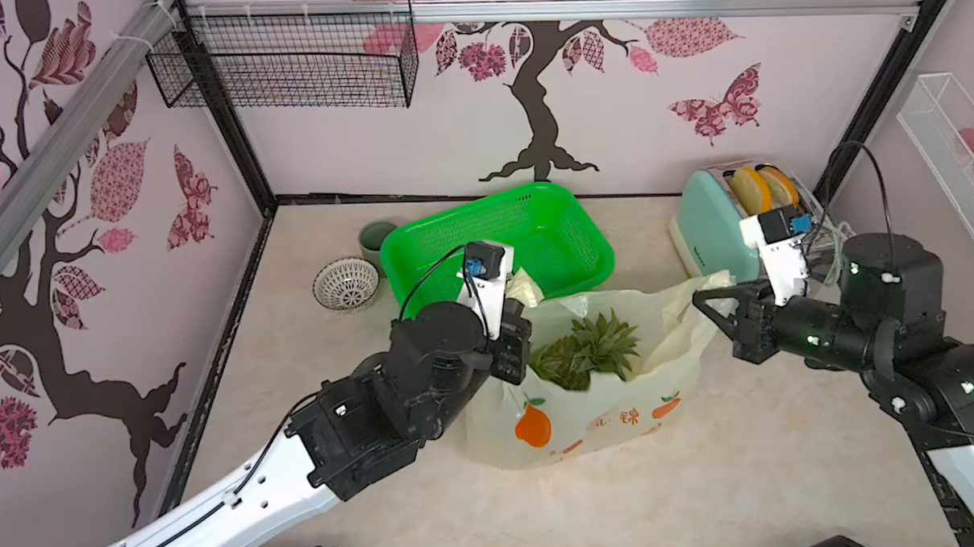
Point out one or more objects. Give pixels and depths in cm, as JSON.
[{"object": "white sink strainer", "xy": [343, 283], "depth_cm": 106.8}, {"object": "small green bowl", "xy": [372, 237], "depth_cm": 108.0}]
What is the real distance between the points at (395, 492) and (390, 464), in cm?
43.3
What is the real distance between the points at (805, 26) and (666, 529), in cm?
83.9
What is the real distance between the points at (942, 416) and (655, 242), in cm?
75.5
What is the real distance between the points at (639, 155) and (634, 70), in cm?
20.4
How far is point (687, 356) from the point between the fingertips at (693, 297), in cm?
7.3
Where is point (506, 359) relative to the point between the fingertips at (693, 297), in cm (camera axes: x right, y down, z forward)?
-20.7, 5.6, -7.1
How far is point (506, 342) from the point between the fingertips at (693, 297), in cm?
22.6
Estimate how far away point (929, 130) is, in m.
0.939
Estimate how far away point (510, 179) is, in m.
1.237
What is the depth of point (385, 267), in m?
1.018
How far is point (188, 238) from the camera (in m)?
0.999
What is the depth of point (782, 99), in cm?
111.2
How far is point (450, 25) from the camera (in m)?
0.988
